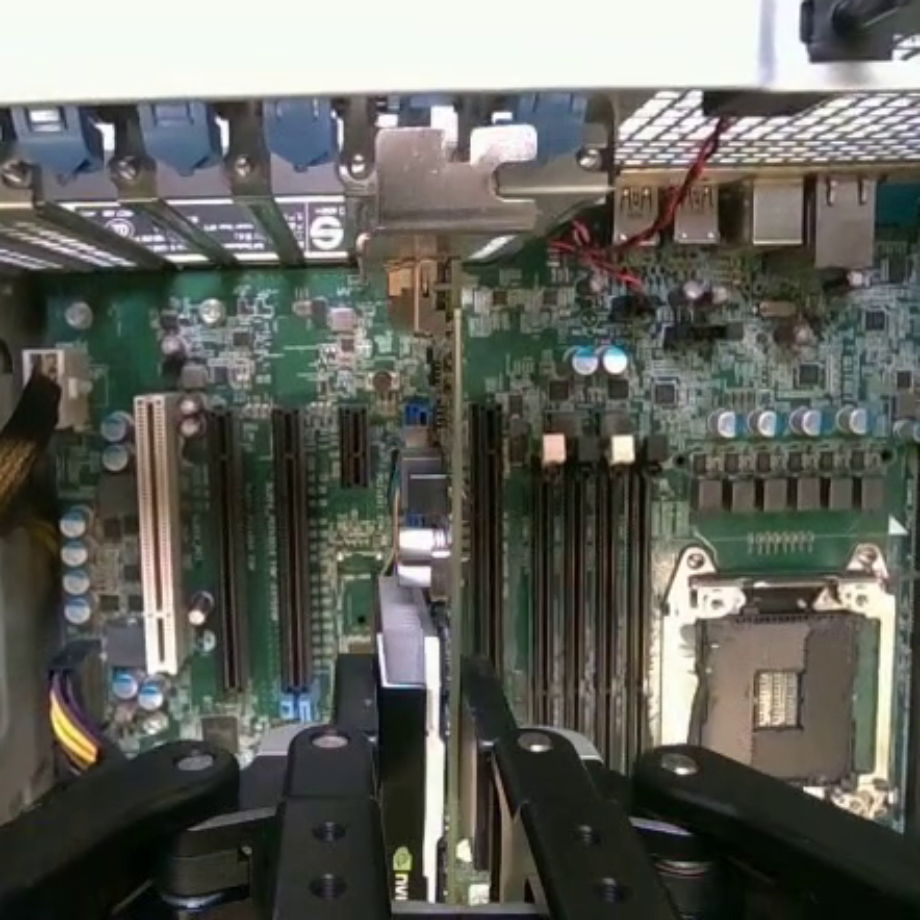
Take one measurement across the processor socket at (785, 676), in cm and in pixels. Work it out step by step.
Actual size ≈ 7.7 cm
Edge pixels: (658, 673), (891, 680)
Size in pixels = √((891 − 658)² + (680 − 673)²) = 233 px
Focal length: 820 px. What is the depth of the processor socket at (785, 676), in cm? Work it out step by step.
Depth = focal length × actual size ÷ size in pixels = 820 × 7.7 ÷ 233 = 27.1 cm
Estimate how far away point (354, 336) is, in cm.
25.6
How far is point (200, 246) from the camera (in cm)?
20.9
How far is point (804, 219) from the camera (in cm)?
22.6
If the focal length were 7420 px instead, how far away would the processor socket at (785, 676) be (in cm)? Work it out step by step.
Depth = focal length × actual size ÷ size in pixels = 7420 × 7.7 ÷ 233 = 245.2 cm
